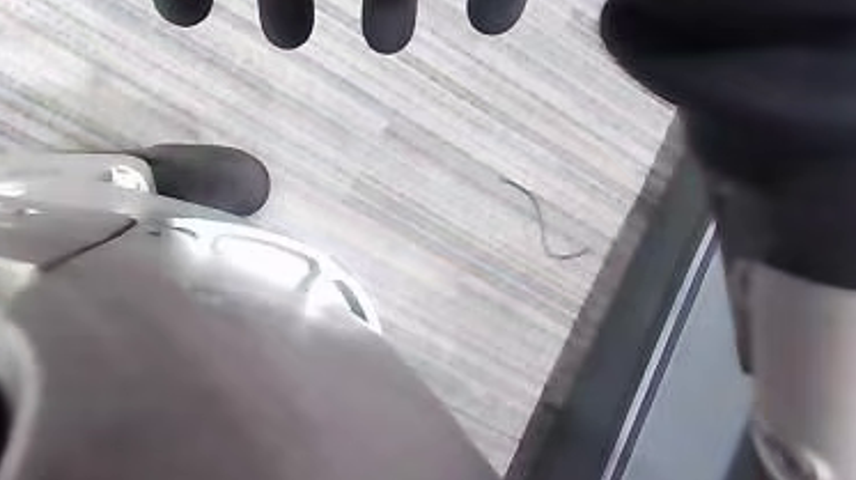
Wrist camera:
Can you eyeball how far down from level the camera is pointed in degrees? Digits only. 69
